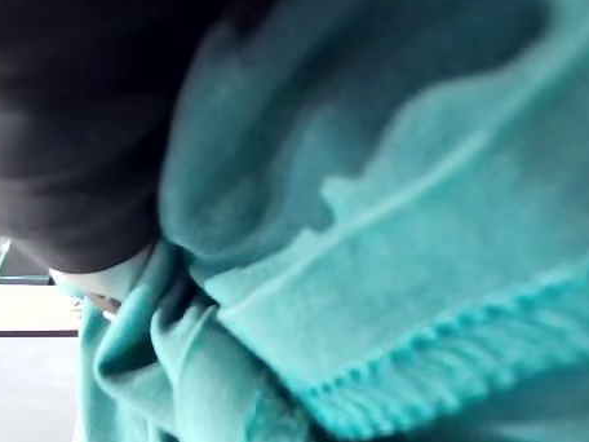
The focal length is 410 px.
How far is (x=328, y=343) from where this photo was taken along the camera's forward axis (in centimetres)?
6.5

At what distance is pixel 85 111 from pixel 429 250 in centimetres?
5.6

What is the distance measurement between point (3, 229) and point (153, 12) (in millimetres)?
49

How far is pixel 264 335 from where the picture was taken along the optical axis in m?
0.069

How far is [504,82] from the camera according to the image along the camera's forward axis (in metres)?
0.054

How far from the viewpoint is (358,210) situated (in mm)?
61

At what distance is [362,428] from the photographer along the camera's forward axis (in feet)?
0.209

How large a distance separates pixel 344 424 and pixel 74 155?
60mm

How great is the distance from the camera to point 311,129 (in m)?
0.063

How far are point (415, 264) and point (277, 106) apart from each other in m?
0.031

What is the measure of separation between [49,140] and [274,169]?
0.037m

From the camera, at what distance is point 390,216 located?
5.9 centimetres

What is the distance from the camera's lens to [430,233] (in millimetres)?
58

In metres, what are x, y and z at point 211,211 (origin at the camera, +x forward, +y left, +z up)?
(0.069, 0.014, 0.002)

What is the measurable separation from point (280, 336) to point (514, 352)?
3.2 centimetres

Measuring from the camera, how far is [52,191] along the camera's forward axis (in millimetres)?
67

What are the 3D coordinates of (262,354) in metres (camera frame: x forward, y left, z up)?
(0.070, 0.006, -0.023)

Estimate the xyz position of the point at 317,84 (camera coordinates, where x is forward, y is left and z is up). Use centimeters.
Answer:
(6.2, -0.3, 2.1)
